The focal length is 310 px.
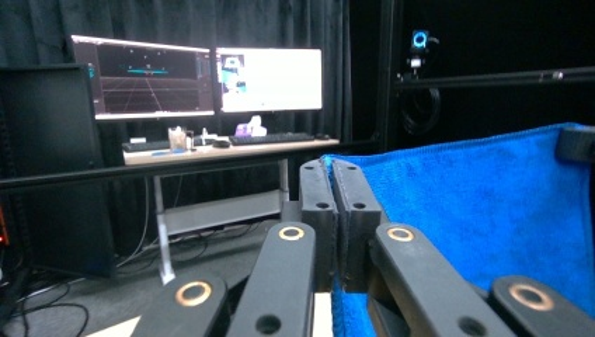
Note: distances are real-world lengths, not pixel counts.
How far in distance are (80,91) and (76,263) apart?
83.3 cm

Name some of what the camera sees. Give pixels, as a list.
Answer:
- blue cloth (479, 211)

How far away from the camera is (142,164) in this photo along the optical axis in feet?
3.383

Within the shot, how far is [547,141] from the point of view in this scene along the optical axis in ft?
0.758

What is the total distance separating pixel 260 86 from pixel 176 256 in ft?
3.783

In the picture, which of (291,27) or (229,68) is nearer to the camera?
(229,68)

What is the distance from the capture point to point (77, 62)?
1264 mm

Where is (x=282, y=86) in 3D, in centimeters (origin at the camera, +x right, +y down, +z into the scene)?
(-8.7, -47.5, 175.4)

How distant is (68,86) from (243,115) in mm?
941

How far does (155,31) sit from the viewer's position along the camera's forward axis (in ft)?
5.870

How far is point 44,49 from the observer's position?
155.6 cm

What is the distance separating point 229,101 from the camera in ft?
5.518

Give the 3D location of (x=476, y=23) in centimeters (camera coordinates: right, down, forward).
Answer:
(72.2, -59.0, 122.3)

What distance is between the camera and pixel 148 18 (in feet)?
5.769

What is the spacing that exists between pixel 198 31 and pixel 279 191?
1127 millimetres

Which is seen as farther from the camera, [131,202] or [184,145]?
[131,202]

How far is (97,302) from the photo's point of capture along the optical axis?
57.58 inches

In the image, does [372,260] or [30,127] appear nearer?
[372,260]
